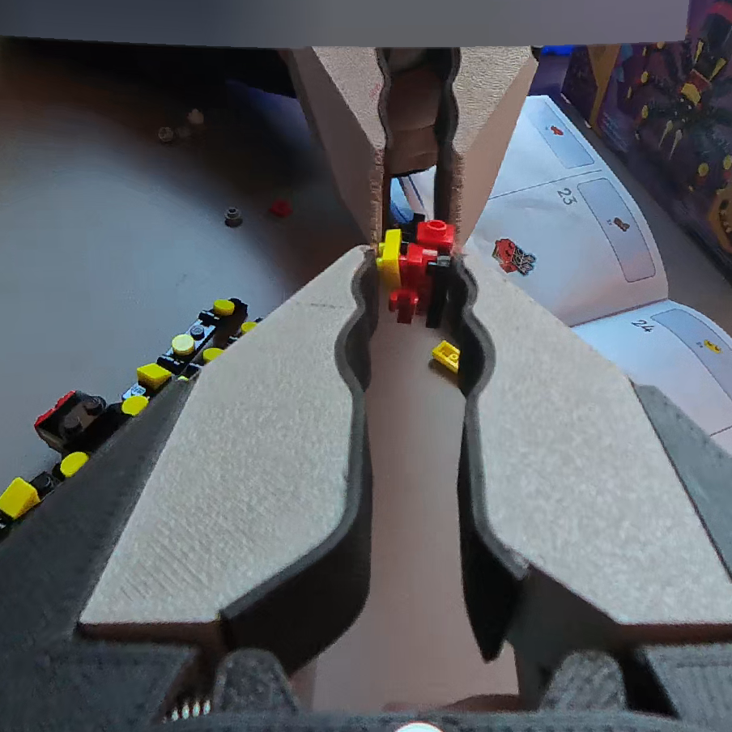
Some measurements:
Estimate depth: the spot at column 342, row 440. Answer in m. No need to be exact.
0.09 meters.
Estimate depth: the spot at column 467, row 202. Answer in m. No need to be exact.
0.15 meters.
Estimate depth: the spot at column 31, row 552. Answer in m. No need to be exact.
0.08 meters.
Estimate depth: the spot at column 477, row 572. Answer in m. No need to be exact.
0.08 meters.
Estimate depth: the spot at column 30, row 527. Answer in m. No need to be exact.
0.08 meters.
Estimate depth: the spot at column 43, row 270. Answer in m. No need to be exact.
0.28 meters.
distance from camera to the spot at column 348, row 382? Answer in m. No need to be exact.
0.10 meters.
